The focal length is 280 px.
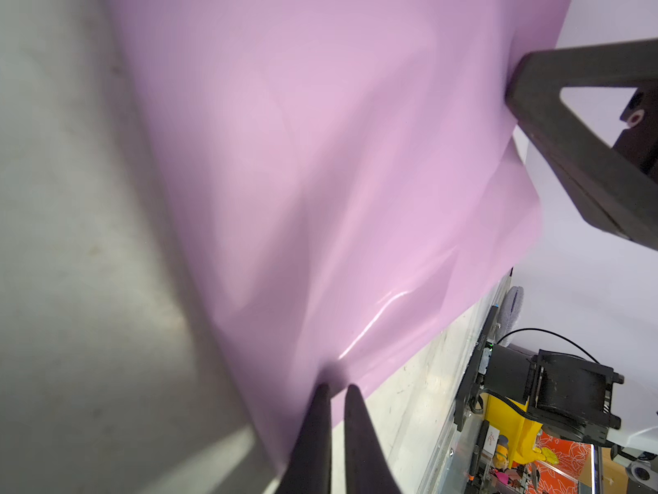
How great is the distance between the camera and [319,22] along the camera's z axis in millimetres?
45

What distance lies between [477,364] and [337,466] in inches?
13.54

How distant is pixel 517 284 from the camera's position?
64.1 centimetres

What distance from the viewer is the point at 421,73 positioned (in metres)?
0.06

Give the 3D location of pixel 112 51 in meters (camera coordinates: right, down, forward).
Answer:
(-0.029, -0.025, 0.038)

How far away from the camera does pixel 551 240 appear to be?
1.837ft

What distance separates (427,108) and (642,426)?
41.9 cm

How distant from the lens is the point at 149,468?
0.184 ft

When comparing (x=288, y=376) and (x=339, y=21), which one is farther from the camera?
(x=288, y=376)

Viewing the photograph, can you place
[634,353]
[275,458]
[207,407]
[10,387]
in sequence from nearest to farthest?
[10,387] → [207,407] → [275,458] → [634,353]

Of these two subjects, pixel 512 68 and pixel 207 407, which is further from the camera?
pixel 512 68

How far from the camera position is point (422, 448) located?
0.789ft

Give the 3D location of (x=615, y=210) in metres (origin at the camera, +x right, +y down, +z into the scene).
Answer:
(0.102, -0.012, 0.095)

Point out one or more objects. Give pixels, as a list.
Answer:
- lilac paper [316,192]

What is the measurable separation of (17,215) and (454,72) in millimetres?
90

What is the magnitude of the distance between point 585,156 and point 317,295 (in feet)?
0.33

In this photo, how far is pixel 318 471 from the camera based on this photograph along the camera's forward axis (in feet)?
0.20

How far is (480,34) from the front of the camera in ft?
0.24
